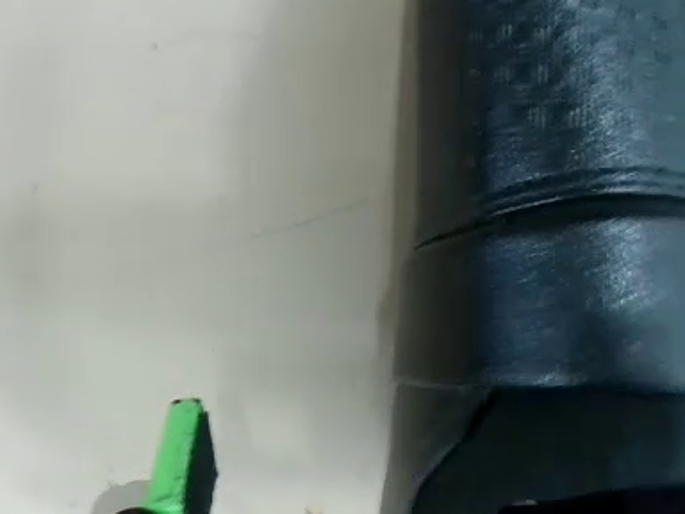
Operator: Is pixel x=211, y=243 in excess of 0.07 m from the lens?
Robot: yes
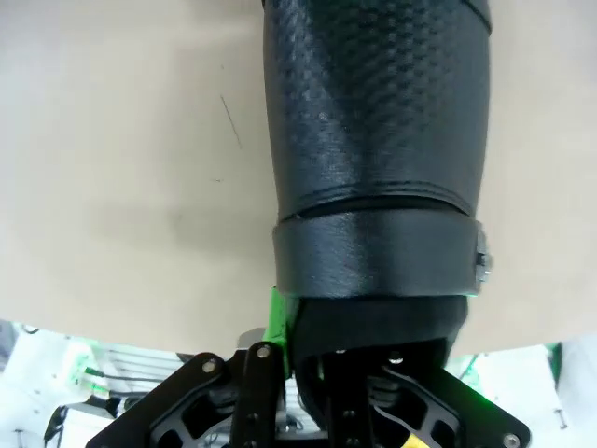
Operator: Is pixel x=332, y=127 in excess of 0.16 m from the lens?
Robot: no
